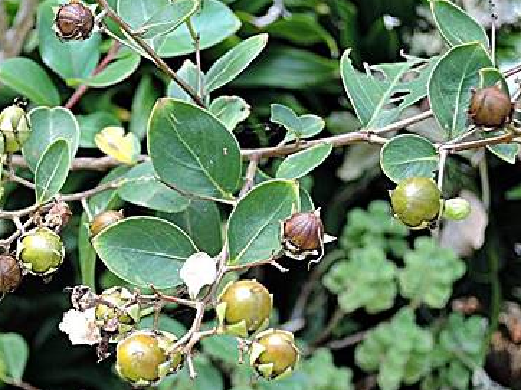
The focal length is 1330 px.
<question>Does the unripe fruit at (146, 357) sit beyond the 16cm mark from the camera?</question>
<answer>Yes</answer>
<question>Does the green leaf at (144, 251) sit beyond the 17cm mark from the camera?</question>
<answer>Yes</answer>
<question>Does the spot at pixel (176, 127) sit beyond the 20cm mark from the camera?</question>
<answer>Yes</answer>
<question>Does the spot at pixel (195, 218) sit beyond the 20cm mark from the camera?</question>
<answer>Yes</answer>
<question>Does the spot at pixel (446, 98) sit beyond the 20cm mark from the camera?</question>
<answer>Yes</answer>
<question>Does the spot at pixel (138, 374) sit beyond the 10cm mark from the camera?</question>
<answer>Yes</answer>
